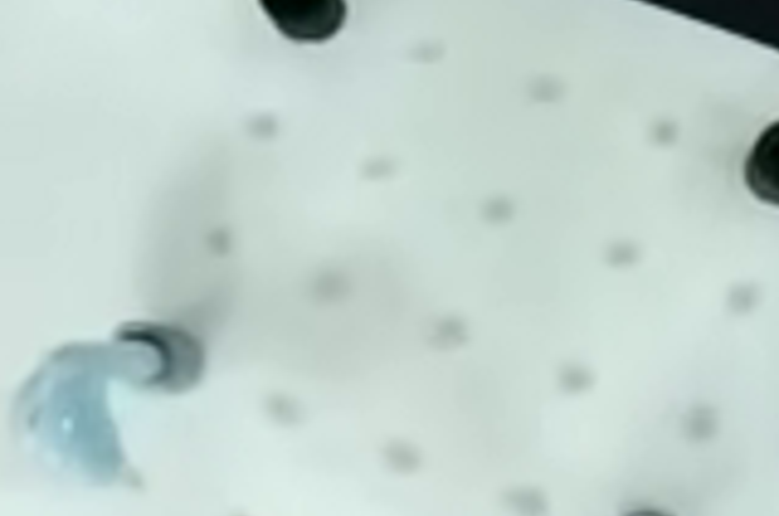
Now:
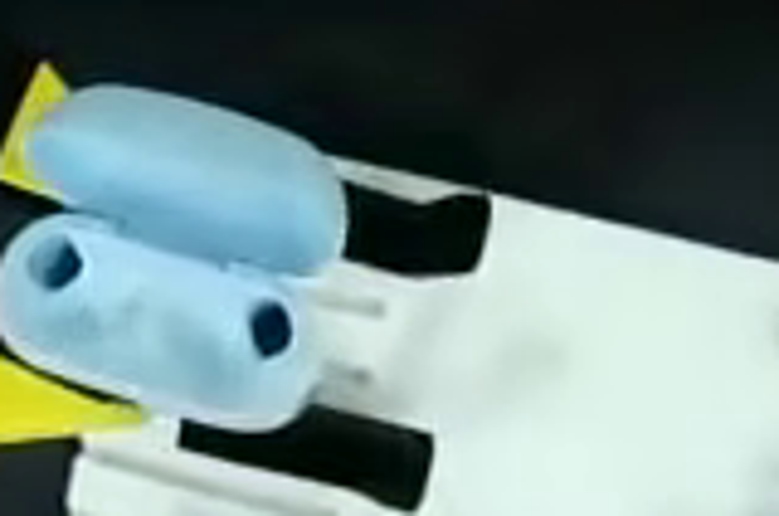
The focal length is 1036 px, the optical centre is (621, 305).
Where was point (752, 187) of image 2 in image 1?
out of view
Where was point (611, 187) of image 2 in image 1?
out of view
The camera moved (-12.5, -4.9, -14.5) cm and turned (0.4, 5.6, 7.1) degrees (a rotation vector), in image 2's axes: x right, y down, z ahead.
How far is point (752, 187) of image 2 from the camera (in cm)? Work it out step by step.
Same point in image 1: out of view, so can't triangulate
Estimated depth ≈ 30.8 cm
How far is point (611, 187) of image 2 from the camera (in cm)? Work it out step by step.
Same point in image 1: out of view, so can't triangulate
Estimated depth ≈ 30.1 cm
